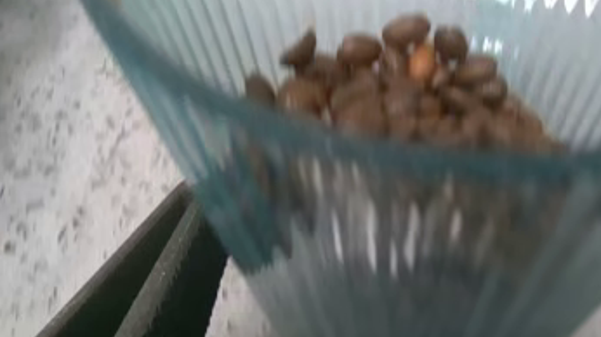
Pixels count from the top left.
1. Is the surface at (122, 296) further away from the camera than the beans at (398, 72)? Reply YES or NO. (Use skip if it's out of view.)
NO
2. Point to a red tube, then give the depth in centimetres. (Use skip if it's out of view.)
skip
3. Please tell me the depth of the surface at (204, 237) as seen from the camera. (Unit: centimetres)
10.8cm
